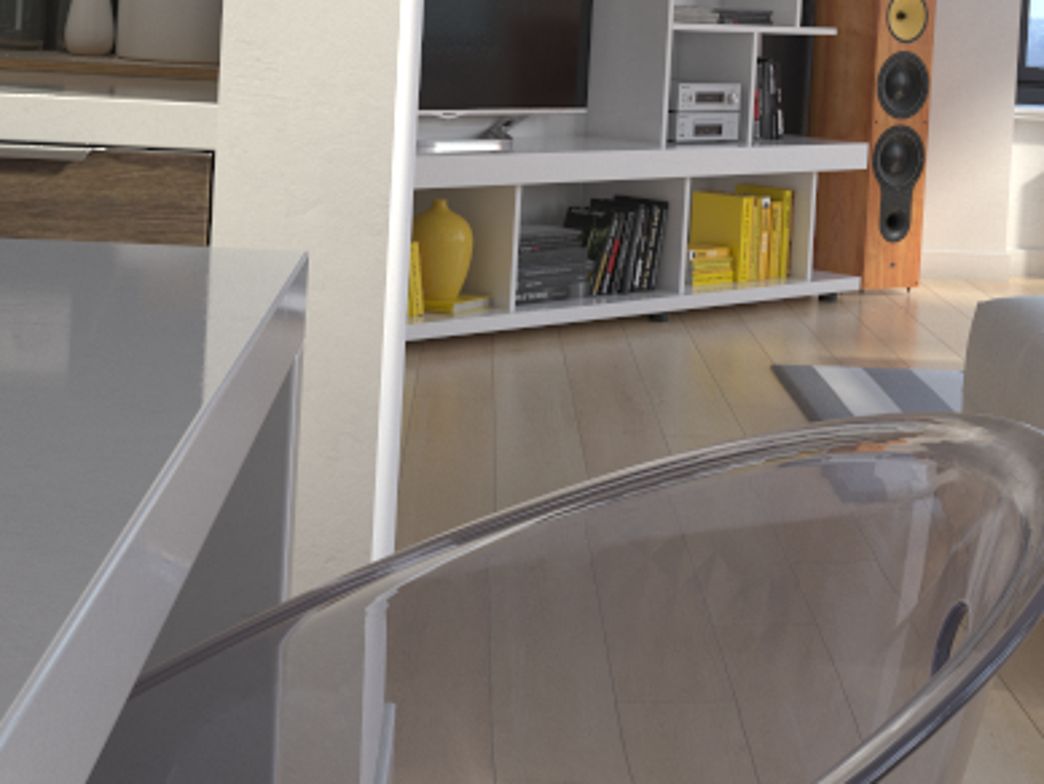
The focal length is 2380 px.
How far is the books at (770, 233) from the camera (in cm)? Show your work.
Edges: (766, 185), (761, 279)
True size ≈ 29.2 cm
Size in pixels = √((766 − 761)² + (279 − 185)²) = 94 px
Depth = focal length × true size ÷ size in pixels = 2380 × 29.2 ÷ 94 = 739.3 cm
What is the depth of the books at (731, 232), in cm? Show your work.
Edges: (734, 194), (734, 281)
True size ≈ 26.6 cm
Size in pixels = 281 − 194 = 87 px
Depth = focal length × true size ÷ size in pixels = 2380 × 26.6 ÷ 87 = 727.7 cm
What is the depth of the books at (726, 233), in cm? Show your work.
Edges: (735, 192), (735, 283)
True size ≈ 27.7 cm
Size in pixels = 283 − 192 = 91 px
Depth = focal length × true size ÷ size in pixels = 2380 × 27.7 ÷ 91 = 724.5 cm
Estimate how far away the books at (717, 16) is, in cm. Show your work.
Edges: (672, 13), (774, 18)
True size ≈ 31.0 cm
Size in pixels = √((774 − 672)² + (18 − 13)²) = 102 px
Depth = focal length × true size ÷ size in pixels = 2380 × 31.0 ÷ 102 = 723.3 cm
